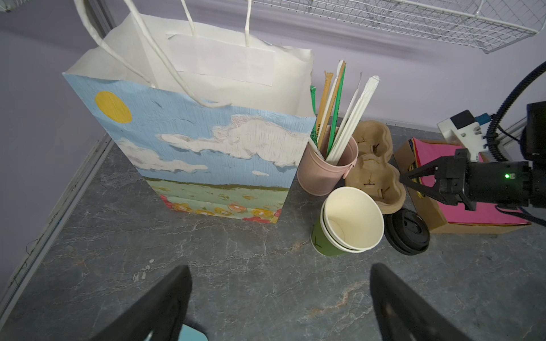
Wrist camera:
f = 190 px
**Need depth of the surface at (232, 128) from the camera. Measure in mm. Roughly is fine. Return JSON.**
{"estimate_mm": 179}

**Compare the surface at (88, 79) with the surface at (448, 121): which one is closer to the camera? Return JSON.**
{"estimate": "surface at (88, 79)"}

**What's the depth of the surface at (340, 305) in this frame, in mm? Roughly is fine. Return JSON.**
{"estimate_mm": 331}

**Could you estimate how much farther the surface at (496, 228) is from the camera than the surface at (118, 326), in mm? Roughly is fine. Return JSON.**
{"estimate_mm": 352}

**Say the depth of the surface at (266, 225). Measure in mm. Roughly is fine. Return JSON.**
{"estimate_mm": 384}

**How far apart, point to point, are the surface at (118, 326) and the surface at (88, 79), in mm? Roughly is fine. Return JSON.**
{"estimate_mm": 182}

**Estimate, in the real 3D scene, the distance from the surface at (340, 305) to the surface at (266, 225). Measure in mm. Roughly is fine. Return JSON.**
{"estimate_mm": 181}

